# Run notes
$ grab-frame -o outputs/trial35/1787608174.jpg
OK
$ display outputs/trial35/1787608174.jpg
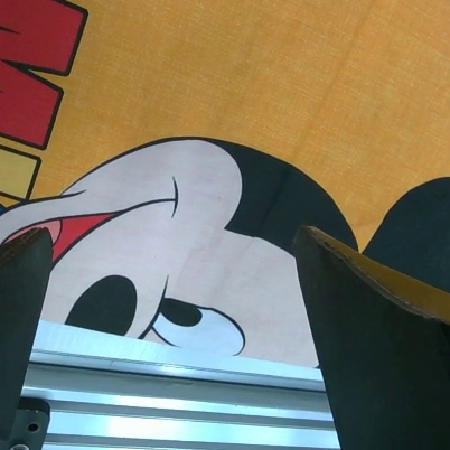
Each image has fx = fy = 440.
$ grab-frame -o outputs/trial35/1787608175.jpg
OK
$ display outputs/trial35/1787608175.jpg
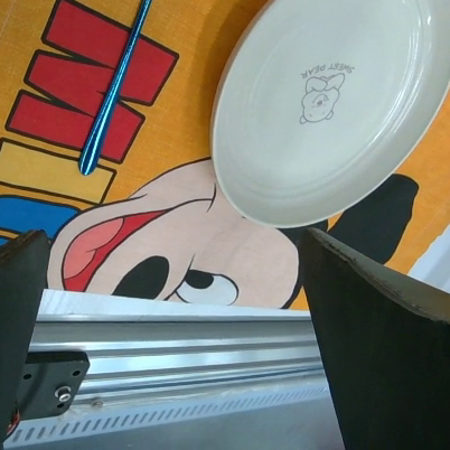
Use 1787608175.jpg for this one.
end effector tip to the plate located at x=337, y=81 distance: 21.3 centimeters.
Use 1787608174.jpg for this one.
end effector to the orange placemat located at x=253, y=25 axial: 13.4 centimeters.
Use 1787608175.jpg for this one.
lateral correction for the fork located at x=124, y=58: Left 2.6 centimeters.
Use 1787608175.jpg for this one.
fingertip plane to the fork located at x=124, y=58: 12.0 centimeters.
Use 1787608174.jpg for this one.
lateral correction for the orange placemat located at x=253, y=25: Right 4.3 centimeters.
